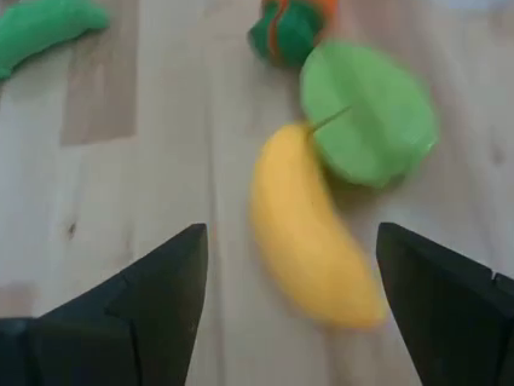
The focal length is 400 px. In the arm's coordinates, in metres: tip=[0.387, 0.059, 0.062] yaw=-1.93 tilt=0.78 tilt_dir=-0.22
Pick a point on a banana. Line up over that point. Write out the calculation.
Banana: pixel (310, 241)
Going straight down, the gripper lands at: (302, 266)
Gap right in the picture ≈ 0.003 m
Gap up in the picture ≈ 0.009 m
Picture right, in the arm's axes = (cos(yaw), sin(yaw)) = (cos(-1.93), sin(-1.93)) = (-0.352, -0.936)
Picture up, in the arm's axes = (-sin(yaw), cos(yaw)) = (0.936, -0.352)
Move = gap right × picture right + gap up × picture up = 0.003 × (-0.352, -0.936) + 0.009 × (0.936, -0.352) = (0.007, -0.006) m
Goal = tip + move = (0.387, 0.059) + (0.007, -0.006) = (0.394, 0.053) m
Distance to move = √(0.007² + (-0.006)²) = 0.009 m
Already lined up (within 0.02 m)? 0.009 < 0.02, so yes
